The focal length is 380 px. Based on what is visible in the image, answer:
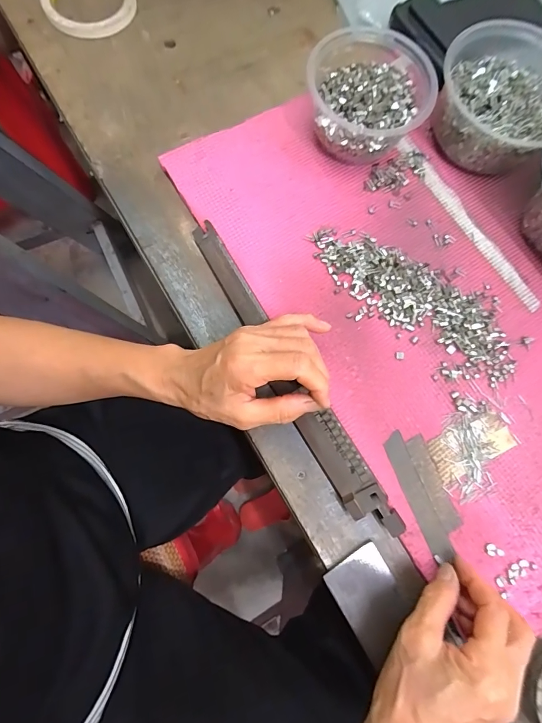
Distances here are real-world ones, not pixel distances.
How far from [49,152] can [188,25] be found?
84.9cm

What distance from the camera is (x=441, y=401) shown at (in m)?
0.334

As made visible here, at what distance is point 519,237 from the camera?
37.7 centimetres

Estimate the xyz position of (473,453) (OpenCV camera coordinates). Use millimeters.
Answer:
(174, 79, 324)

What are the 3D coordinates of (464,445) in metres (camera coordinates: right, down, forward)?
(0.167, 0.072, 0.326)

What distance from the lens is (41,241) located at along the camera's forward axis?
96.0cm

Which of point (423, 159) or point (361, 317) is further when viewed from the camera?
point (423, 159)

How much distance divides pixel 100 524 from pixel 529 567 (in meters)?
0.387

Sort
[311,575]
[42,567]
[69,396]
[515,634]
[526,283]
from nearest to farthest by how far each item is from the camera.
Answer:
[515,634]
[42,567]
[69,396]
[526,283]
[311,575]

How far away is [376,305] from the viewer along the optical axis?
0.349 meters

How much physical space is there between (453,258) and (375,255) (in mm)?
79

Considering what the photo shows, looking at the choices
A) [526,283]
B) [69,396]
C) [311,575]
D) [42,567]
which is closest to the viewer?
[42,567]

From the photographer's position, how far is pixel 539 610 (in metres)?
0.299

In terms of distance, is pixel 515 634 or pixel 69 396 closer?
pixel 515 634

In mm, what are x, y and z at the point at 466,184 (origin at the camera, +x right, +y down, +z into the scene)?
(200, -182, 387)

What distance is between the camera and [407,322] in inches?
13.64

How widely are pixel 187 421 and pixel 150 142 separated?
0.338 meters

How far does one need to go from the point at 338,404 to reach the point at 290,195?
0.688 feet

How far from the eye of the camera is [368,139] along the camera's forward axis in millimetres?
345

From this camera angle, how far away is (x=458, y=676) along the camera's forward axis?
0.229 m

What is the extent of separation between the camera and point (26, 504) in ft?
0.941

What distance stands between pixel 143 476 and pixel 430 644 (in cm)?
37.8

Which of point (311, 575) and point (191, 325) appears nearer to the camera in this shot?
point (191, 325)
